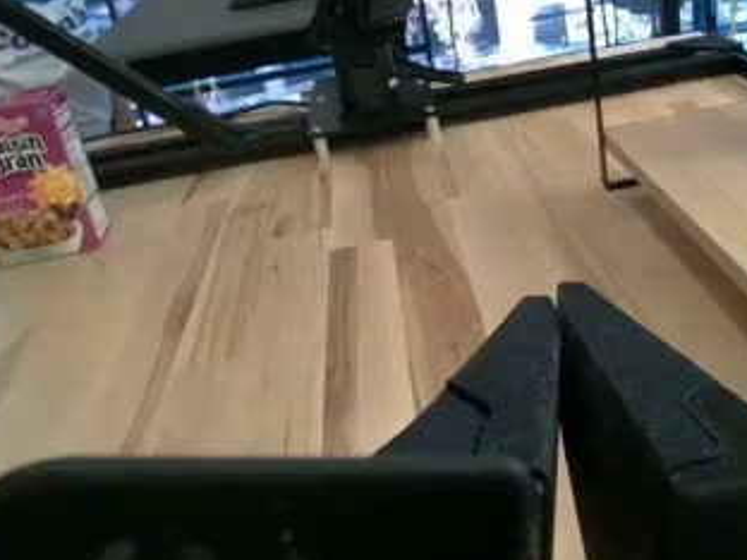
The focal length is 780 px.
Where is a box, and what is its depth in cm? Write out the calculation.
Location: (20, 154)
Opposite edges: (1, 100), (55, 254)
Apparent span = sqrt((55 - 1)^2 + (254 - 100)^2) = 163 px
True span: about 12.1 cm
Depth = focal length * true span / apparent span = 780 * 12.1 / 163 = 57.9 cm
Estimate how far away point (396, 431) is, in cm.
36.1
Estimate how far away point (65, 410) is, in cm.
41.2
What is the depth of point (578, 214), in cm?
54.5
